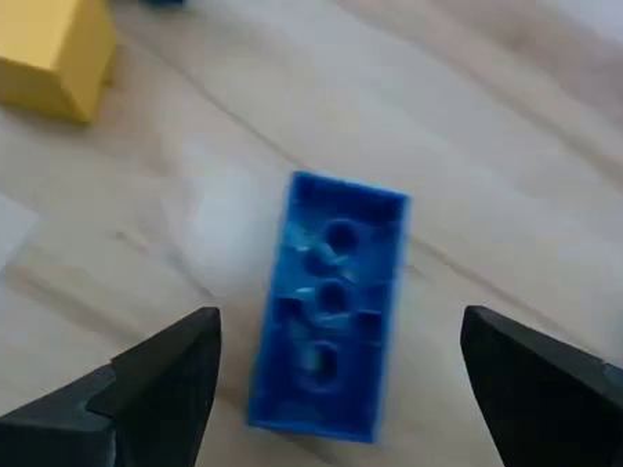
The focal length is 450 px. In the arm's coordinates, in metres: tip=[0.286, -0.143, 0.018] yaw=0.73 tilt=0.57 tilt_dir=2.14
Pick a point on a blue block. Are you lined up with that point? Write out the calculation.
Blue block: at (315, 391)
Going straight down, the gripper lands at: (335, 328)
Error right in the image ≈ -0.005 m
Error up in the image ≈ -0.017 m
Image right, in the arm's axes = (cos(yaw), sin(yaw)) = (cos(0.73), sin(0.73)) = (0.745, 0.667)
Image up, in the arm's axes = (-sin(yaw), cos(yaw)) = (-0.667, 0.745)
Move = error right · image right + error up · image up = -0.005 · (0.745, 0.667) + (-0.017) · (-0.667, 0.745) = (0.008, -0.016) m
Target = tip + move = (0.286, -0.143) + (0.008, -0.016) = (0.294, -0.159) m
Distance to move = √(0.008² + (-0.016)²) = 0.018 m
Lined up (within 0.02 m)? 0.018 < 0.02, so yes
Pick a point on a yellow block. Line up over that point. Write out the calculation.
Yellow block: at (31, 47)
Going straight down, the gripper lands at: (335, 328)
Error right in the image ≈ -0.076 m
Error up in the image ≈ 0.064 m
Image right, in the arm's axes = (cos(yaw), sin(yaw)) = (cos(0.73), sin(0.73)) = (0.745, 0.667)
Image up, in the arm's axes = (-sin(yaw), cos(yaw)) = (-0.667, 0.745)
Move = error right · image right + error up · image up = -0.076 · (0.745, 0.667) + 0.064 · (-0.667, 0.745) = (-0.099, -0.003) m
Target = tip + move = (0.286, -0.143) + (-0.099, -0.003) = (0.187, -0.146) m
Distance to move = √((-0.099)² + (-0.003)²) = 0.099 m
Lined up before moving (within 0.02 m)? 0.099 ≥ 0.02, so no
